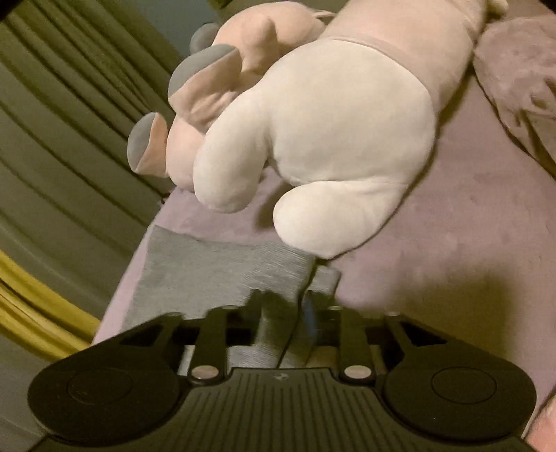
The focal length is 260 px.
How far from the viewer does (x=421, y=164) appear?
0.217 m

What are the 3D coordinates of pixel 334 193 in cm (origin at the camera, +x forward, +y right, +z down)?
(21.7, 4.3, -3.5)

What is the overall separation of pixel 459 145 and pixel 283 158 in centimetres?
20.2

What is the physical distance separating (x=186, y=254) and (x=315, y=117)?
0.230 metres

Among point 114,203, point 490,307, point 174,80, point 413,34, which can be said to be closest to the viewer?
point 490,307

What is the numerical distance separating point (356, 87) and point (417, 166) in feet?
0.306

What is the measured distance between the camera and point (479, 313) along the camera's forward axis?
0.141m

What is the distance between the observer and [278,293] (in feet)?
0.701

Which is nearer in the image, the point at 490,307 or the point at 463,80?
the point at 490,307

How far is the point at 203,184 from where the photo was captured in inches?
8.95

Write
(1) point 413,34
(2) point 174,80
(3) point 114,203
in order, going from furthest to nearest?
(3) point 114,203
(2) point 174,80
(1) point 413,34

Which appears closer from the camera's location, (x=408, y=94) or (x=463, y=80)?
(x=408, y=94)

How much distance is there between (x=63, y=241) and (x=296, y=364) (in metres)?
1.256

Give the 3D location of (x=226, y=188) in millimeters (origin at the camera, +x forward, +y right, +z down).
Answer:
(226, -52, -41)

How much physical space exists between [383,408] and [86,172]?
1.376 m

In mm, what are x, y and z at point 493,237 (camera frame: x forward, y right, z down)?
(162, 175, 2)

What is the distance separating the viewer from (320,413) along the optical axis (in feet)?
0.145

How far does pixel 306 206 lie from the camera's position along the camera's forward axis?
0.724 ft

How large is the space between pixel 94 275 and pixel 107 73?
1.078m

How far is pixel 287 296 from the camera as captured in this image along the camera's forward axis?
209 millimetres

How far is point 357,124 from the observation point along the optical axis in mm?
191

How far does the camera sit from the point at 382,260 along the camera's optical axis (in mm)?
207
